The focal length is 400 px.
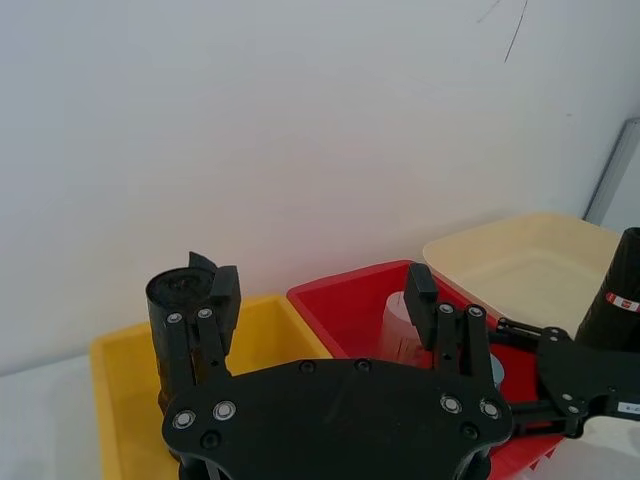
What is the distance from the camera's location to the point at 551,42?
0.56m

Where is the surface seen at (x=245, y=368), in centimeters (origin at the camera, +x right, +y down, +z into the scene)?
(-8.4, 14.5, 44.9)

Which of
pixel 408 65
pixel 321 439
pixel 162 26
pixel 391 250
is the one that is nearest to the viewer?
pixel 321 439

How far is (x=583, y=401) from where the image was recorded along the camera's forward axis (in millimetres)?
248

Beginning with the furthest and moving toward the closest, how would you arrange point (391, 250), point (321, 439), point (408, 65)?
point (391, 250)
point (408, 65)
point (321, 439)

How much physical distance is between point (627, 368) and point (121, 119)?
1.446 ft

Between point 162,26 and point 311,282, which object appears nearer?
point 162,26

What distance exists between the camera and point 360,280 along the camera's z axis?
0.50 meters

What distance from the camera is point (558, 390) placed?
10.11 inches

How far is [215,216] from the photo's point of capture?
438 mm

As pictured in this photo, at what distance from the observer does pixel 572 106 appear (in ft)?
2.14

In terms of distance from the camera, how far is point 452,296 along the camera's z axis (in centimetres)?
48.2

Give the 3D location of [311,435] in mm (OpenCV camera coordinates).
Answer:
(-2, 47, 95)

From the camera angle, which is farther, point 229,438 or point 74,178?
point 74,178

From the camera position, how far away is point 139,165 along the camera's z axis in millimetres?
376

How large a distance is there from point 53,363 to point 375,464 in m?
0.45

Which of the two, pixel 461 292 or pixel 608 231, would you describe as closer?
pixel 461 292

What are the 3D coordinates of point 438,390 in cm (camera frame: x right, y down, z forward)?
(3.3, 4.1, 10.7)

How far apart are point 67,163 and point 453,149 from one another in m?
0.47

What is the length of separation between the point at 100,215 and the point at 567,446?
521 mm

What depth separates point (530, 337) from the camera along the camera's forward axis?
32.3 centimetres

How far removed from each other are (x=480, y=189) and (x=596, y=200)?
0.40m

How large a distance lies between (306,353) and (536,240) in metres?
0.55
